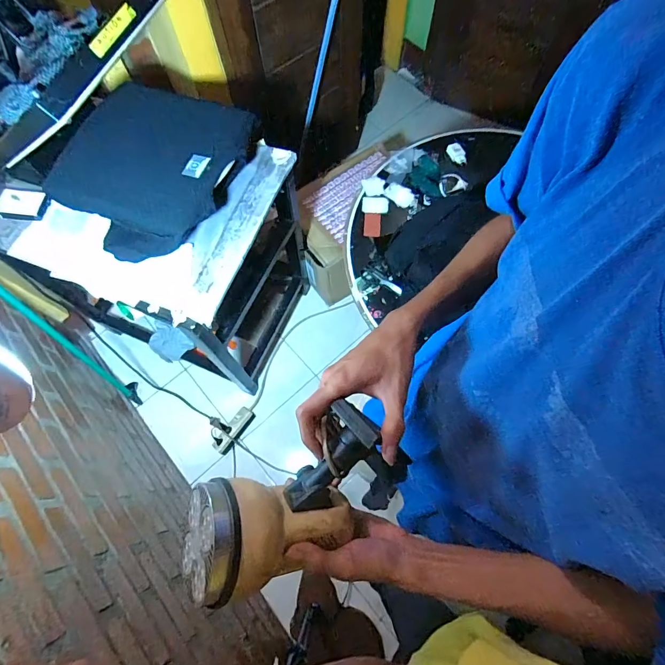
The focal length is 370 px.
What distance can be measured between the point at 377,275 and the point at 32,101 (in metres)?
0.832

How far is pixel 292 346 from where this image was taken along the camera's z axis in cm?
160.8

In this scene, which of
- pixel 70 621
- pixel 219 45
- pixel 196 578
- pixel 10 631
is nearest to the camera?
pixel 196 578

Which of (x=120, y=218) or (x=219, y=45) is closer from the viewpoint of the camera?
(x=120, y=218)

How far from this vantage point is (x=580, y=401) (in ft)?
0.795

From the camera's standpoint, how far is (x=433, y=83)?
2.065 m

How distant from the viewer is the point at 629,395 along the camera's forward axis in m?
0.213

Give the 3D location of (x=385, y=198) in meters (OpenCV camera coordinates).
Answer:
(0.174, -0.442, 1.227)

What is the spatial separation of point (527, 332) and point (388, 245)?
2.991 ft

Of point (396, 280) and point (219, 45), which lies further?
point (219, 45)

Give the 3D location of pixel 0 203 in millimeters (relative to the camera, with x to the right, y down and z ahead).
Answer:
(-882, -342, 989)

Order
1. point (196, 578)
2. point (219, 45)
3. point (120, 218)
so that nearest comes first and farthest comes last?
point (196, 578), point (120, 218), point (219, 45)

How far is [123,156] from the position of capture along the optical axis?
0.904 m

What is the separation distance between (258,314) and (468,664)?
123.6 centimetres

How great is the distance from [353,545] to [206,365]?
3.971 feet

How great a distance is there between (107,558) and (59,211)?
862 mm

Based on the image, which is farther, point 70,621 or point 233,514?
point 70,621

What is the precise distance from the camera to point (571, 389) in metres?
0.247

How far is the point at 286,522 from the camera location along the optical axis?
1.073ft

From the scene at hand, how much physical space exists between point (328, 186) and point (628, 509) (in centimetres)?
149.7

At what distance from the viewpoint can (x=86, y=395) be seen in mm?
1284

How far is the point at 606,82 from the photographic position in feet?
0.720

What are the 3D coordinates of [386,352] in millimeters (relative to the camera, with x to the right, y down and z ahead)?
(54, 20, 369)
